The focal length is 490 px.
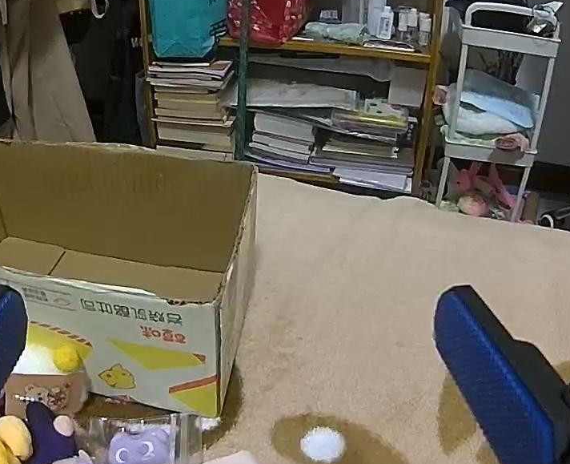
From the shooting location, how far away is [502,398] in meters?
0.081

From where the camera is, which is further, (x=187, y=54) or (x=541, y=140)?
(x=541, y=140)

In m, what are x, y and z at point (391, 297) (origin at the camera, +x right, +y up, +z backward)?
(0.090, -0.057, -0.413)

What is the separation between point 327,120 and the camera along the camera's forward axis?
3.733 ft

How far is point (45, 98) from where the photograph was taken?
108.1 centimetres

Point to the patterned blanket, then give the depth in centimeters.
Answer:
[380,297], 41.2 centimeters

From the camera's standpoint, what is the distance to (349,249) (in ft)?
1.528

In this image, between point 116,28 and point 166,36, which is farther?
point 116,28

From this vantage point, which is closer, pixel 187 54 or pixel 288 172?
pixel 187 54

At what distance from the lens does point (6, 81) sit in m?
1.008

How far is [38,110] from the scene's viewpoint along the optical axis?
1098 mm

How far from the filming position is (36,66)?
103.0cm

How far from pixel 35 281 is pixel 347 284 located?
0.261m

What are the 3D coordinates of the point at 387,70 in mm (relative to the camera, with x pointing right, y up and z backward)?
(244, 368, -1093)

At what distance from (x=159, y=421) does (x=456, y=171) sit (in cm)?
105.2

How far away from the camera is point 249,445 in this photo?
294 mm

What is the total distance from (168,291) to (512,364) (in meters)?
0.340

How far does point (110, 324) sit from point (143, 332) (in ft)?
0.064
